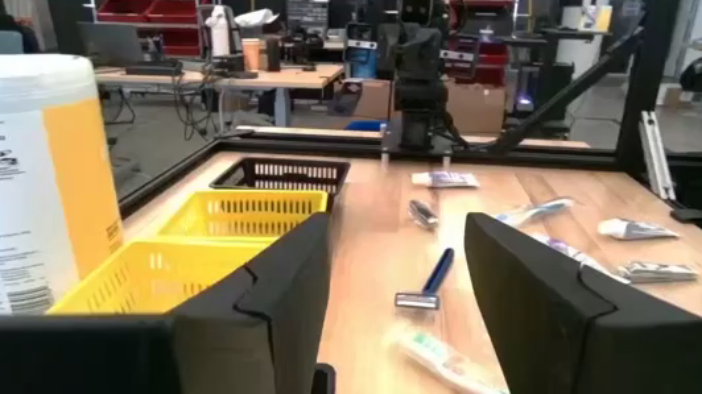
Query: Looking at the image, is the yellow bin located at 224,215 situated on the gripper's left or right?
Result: left
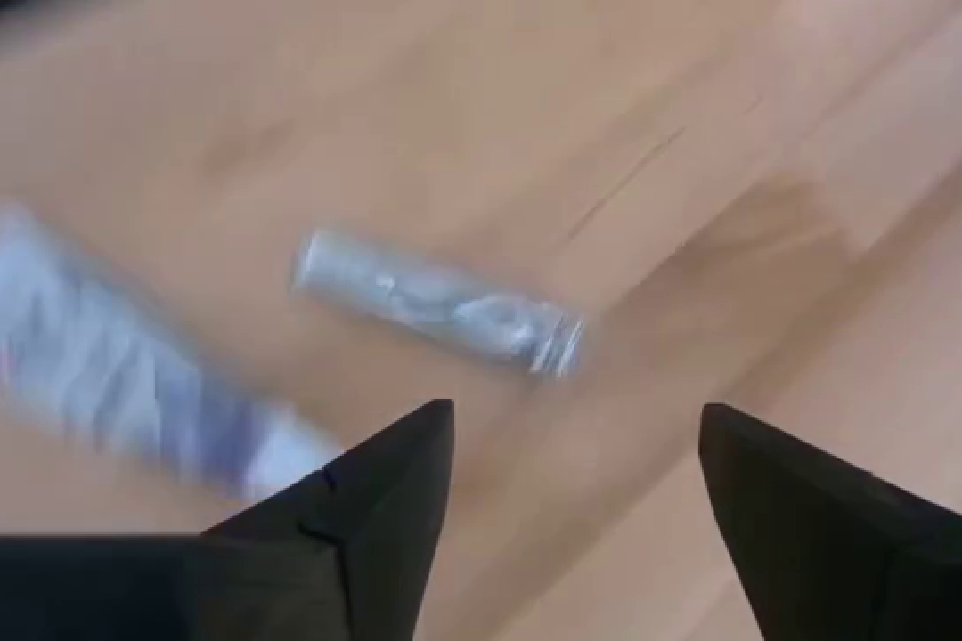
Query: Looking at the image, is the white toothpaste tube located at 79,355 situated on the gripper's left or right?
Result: left
